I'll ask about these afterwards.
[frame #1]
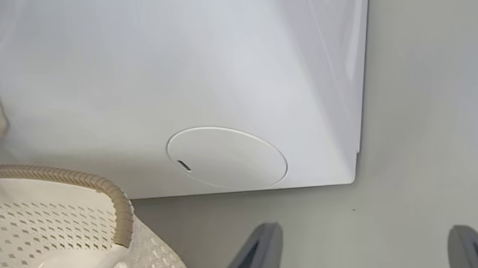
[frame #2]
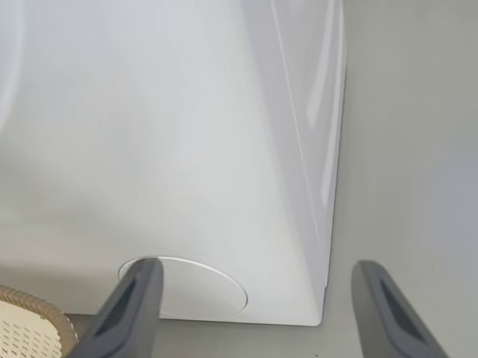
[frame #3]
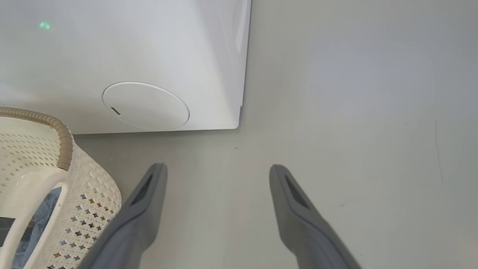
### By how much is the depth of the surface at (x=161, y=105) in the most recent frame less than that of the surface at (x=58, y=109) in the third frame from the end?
7.6 cm

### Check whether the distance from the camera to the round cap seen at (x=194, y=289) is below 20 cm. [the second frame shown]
no

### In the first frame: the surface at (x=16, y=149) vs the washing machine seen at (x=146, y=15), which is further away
the surface at (x=16, y=149)

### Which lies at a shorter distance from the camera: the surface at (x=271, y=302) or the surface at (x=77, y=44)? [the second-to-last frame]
the surface at (x=77, y=44)

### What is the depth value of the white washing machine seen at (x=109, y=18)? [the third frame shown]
19.1 cm

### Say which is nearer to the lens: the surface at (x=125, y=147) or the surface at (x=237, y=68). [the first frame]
the surface at (x=237, y=68)

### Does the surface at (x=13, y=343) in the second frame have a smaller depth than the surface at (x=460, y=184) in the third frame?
no

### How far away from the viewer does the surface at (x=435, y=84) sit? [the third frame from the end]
44.5 cm

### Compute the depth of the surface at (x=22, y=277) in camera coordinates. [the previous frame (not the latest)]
41.2 cm

